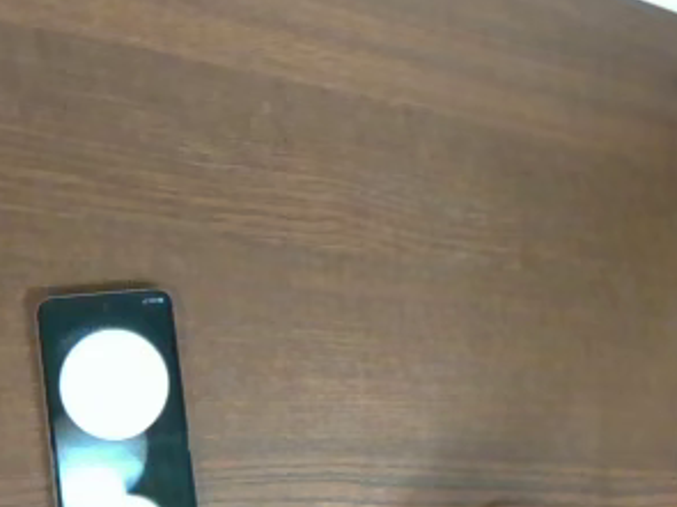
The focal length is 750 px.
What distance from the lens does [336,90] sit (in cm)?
49.7

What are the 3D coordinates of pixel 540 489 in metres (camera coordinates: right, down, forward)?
(0.136, 0.161, 0.507)

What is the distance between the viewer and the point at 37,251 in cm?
38.1

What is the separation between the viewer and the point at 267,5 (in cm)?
48.5

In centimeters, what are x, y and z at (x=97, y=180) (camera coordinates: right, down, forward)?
(-13.3, -4.0, 40.5)

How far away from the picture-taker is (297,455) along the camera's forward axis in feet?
1.398

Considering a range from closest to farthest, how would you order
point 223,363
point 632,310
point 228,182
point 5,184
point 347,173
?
1. point 5,184
2. point 223,363
3. point 228,182
4. point 347,173
5. point 632,310

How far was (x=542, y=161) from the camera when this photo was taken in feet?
1.887

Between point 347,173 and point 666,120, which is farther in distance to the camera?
point 666,120

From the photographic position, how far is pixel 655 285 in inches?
23.84

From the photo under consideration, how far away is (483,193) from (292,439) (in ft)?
0.744

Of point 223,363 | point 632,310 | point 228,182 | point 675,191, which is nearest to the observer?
point 223,363

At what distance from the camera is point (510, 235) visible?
54.3cm

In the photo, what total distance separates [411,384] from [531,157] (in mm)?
205

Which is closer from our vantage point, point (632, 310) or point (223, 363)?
point (223, 363)

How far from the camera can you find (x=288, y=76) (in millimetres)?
481

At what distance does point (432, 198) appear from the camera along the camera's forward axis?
1.692 feet

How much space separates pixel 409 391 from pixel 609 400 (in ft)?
0.576

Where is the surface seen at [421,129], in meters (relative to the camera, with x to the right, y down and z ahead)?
(0.056, -0.085, 0.524)

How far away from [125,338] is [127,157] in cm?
10.4

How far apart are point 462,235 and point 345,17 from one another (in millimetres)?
168

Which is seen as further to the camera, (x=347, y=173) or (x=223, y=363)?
(x=347, y=173)

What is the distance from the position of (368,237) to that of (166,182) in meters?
0.135
